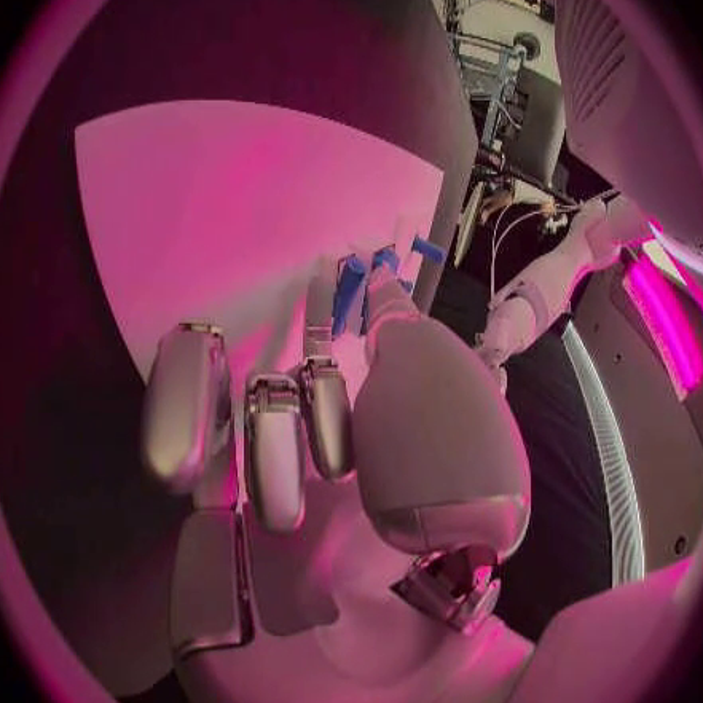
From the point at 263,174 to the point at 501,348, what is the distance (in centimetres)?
44.3

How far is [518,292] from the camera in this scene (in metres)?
0.350

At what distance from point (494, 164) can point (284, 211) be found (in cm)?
83.5

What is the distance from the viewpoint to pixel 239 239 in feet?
0.280

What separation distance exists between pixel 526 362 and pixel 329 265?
2.025 metres

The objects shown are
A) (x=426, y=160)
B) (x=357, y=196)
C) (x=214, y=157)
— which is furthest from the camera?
(x=426, y=160)

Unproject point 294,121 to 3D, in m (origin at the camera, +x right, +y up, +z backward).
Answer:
(-0.028, 0.089, -0.079)

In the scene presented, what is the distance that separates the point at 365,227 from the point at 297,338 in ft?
0.303

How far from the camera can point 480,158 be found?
55.2cm

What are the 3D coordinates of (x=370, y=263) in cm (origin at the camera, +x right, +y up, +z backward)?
(1.5, 5.4, -15.8)

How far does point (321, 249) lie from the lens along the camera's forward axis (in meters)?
0.134

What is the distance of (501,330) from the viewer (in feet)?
1.184

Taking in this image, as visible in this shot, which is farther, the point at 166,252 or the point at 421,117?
the point at 421,117

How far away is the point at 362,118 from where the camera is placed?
0.111 meters

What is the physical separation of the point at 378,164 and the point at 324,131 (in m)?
0.066

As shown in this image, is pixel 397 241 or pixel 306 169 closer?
pixel 306 169

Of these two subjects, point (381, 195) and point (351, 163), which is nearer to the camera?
point (351, 163)

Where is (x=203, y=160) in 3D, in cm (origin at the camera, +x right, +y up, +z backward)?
(-5.6, 5.8, -5.7)

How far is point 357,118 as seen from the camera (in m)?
0.109

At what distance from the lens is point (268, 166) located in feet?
0.265

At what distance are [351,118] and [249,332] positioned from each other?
124mm

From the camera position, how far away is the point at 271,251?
0.338ft

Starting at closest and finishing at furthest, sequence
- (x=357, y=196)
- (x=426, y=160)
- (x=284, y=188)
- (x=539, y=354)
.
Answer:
(x=284, y=188)
(x=357, y=196)
(x=426, y=160)
(x=539, y=354)
